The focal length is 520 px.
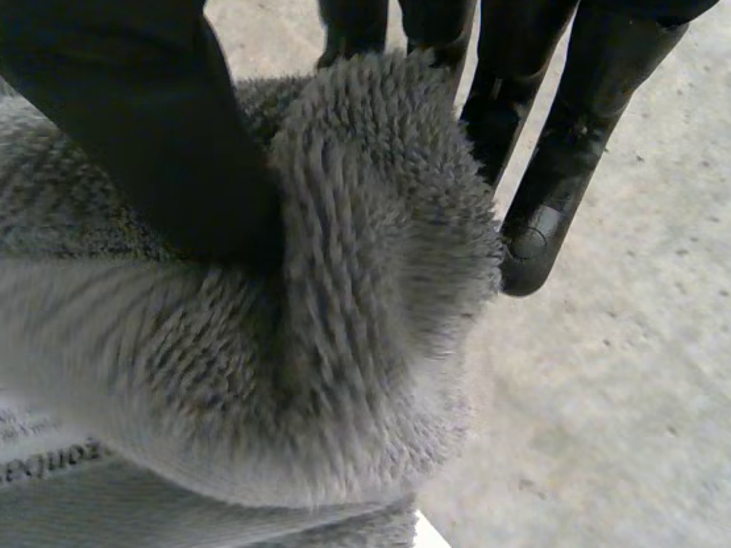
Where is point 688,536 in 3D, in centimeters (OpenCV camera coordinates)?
(30.4, 24.8, 48.4)

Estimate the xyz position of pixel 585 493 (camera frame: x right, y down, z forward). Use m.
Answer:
(0.217, 0.217, 0.509)

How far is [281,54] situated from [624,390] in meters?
0.514

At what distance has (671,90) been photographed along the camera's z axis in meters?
0.491

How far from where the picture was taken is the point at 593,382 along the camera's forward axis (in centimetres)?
50.7

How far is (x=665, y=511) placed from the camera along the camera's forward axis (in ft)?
1.606

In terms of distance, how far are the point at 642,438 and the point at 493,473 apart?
0.147 meters

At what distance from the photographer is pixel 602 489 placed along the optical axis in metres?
0.505

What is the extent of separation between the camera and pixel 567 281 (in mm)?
515

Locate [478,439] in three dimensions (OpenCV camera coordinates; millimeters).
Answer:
(118, 172, 538)

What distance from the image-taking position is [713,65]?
482 mm

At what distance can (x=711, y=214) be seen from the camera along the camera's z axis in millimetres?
482

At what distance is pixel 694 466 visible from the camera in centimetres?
48.4

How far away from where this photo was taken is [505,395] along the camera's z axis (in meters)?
0.530

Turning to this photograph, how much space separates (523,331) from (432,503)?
0.686 ft

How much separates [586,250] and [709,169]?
0.421 ft

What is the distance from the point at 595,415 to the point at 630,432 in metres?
0.034
